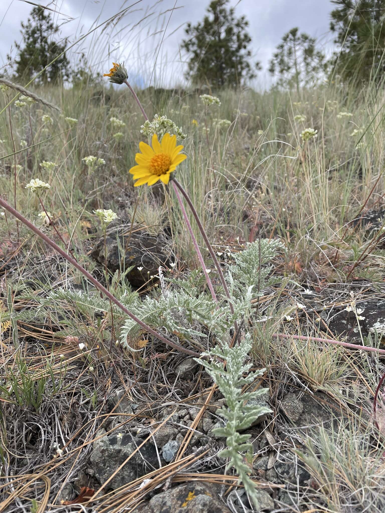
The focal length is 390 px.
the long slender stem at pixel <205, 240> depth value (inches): 14.2
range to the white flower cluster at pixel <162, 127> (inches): 17.2
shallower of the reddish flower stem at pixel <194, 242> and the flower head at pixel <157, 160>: flower head
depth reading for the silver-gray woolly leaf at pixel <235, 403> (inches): 12.2
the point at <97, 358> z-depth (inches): 17.9
